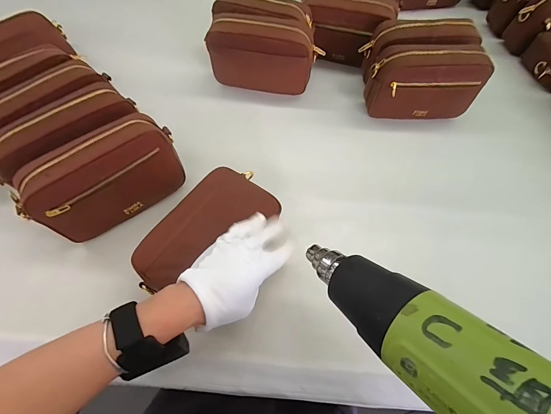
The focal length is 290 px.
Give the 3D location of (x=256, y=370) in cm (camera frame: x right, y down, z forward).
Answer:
(-2.4, 20.8, 37.1)

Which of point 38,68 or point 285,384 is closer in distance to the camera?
point 285,384

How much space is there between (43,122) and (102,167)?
0.104 meters

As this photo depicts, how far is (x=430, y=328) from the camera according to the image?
0.196 m

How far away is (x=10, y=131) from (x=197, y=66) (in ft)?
1.180

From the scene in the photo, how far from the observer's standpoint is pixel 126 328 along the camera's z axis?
10.69 inches

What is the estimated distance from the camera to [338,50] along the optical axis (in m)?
0.607

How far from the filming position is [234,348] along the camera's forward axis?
1.234 feet

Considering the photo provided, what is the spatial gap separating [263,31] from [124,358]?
50.4 cm

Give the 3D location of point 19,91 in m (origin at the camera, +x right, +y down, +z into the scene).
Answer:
(-0.359, -0.161, 0.406)

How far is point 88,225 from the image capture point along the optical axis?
1.334ft

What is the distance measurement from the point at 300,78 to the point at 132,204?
0.368 meters

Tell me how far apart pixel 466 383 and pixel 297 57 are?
0.503 metres

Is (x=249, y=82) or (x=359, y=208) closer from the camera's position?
(x=359, y=208)

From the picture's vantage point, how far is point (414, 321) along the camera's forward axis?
8.01 inches

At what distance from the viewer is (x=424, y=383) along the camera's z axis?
0.188 metres

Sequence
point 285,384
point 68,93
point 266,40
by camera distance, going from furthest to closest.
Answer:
point 266,40
point 68,93
point 285,384

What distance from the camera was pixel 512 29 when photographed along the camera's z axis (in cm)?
62.7

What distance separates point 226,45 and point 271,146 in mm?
197

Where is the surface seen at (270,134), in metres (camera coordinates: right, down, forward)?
(-0.009, -0.134, 0.534)

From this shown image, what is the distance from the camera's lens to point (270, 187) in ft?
1.551

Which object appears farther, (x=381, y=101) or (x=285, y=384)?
(x=381, y=101)

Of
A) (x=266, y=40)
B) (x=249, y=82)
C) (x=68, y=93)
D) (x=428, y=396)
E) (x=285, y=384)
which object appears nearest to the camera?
(x=428, y=396)
